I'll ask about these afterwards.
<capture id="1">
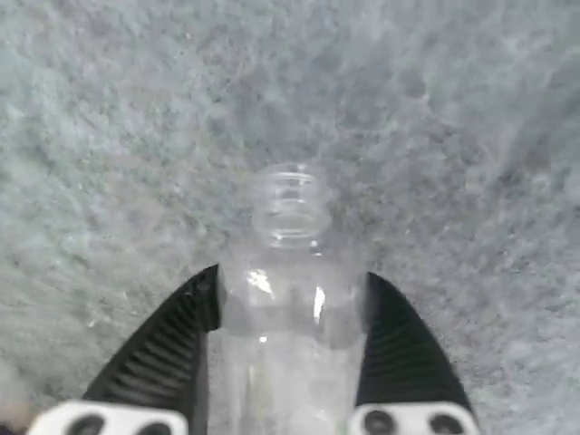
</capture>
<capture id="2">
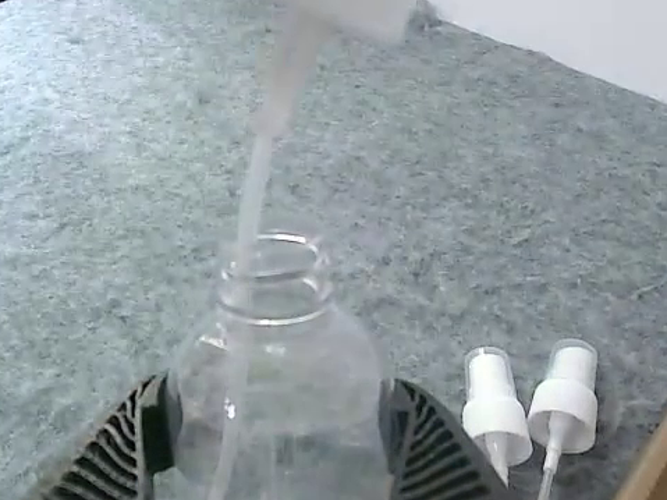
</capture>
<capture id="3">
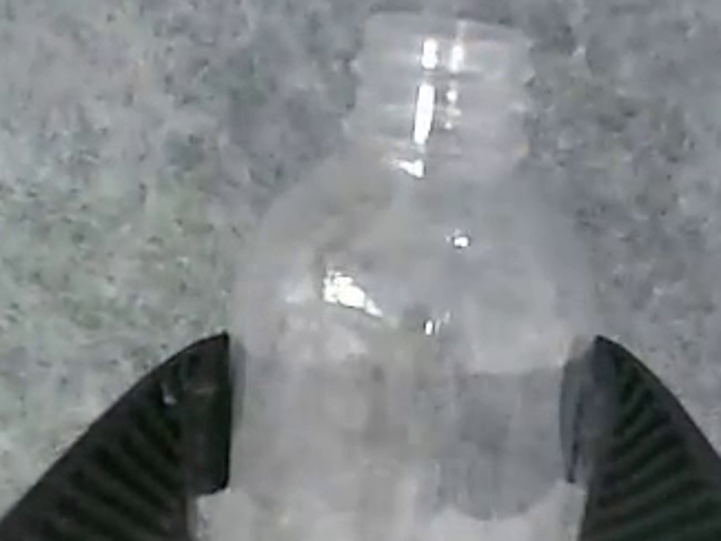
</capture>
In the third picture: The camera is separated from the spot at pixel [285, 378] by 13.5 cm.
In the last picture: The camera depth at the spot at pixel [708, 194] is 15.0 cm.
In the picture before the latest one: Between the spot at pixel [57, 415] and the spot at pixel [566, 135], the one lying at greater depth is the spot at pixel [566, 135].
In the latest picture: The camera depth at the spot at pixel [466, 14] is 14.0 cm.
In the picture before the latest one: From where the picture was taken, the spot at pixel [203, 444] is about 12.3 cm away.
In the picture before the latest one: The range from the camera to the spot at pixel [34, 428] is 24.7 cm.
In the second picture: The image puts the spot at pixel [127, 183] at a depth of 37.0 cm.
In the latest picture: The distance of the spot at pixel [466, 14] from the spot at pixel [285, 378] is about 5.7 cm.
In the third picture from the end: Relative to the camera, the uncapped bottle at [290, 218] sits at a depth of 11.7 cm.
